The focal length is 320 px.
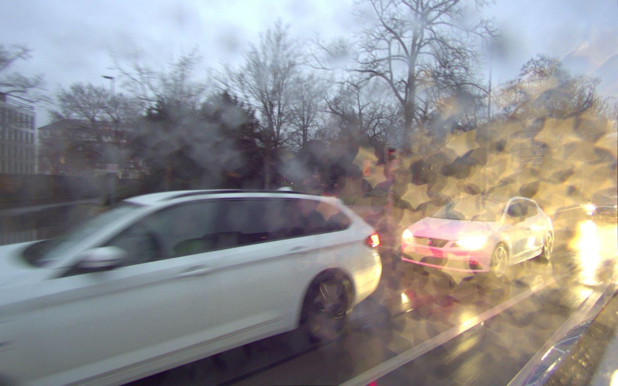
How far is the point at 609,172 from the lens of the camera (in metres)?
46.6

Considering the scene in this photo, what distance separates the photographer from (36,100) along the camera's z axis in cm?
2617

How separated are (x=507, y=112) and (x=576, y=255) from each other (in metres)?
25.9

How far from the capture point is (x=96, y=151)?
55.3 m

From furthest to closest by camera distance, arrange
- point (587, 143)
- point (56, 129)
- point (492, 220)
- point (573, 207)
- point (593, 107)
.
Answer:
1. point (56, 129)
2. point (587, 143)
3. point (593, 107)
4. point (573, 207)
5. point (492, 220)

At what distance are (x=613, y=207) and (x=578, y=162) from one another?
25.4m

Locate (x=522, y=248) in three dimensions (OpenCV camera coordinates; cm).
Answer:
(413, 108, 607)

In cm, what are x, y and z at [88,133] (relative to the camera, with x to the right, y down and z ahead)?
(-3572, -894, 5275)

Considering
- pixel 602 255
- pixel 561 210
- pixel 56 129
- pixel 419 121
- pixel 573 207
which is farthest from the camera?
pixel 56 129

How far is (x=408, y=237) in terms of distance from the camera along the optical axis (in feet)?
20.9

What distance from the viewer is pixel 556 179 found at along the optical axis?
3152 cm

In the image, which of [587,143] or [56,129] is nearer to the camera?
[587,143]

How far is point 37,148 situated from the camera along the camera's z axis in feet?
136

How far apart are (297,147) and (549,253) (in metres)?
41.6

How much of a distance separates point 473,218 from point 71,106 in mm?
61864

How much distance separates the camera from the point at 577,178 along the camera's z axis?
36531 mm

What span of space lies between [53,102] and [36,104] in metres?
1.33

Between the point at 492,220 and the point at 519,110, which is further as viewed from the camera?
the point at 519,110

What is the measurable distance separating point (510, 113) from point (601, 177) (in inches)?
1245

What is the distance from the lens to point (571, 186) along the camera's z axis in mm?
37206

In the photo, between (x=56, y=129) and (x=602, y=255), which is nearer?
(x=602, y=255)

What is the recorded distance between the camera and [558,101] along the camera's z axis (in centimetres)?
2772

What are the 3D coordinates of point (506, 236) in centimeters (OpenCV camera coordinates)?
(351, 80, 557)
